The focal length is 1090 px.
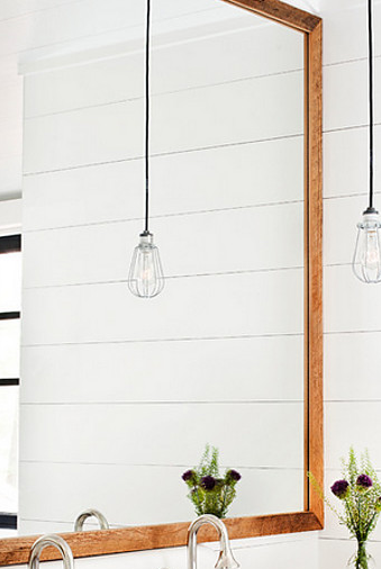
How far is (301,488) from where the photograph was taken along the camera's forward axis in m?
2.79

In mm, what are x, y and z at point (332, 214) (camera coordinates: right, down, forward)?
(380, -188, 2915)

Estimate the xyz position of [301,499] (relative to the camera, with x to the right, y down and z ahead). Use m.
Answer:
(0.29, 0.56, 2.79)

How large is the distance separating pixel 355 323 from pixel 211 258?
46 centimetres

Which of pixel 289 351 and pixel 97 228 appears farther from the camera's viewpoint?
pixel 289 351

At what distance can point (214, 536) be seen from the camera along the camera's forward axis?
98.4 inches

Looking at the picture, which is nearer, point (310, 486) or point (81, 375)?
point (81, 375)

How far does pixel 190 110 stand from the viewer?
2.63 m

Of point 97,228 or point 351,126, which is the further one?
point 351,126

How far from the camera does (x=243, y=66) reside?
9.16 ft

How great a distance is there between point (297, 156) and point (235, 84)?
27 centimetres

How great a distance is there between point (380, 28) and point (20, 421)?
146 cm

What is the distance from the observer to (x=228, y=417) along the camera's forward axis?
2.63 m

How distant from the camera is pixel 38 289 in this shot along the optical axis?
7.44ft

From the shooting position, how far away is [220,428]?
103 inches

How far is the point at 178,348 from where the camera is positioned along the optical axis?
8.29 feet

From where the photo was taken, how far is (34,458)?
2184mm

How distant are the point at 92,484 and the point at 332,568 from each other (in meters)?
0.83

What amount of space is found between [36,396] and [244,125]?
94 cm

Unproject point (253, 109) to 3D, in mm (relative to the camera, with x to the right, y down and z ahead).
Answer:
(161, -442, 2796)

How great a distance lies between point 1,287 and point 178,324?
0.48 m
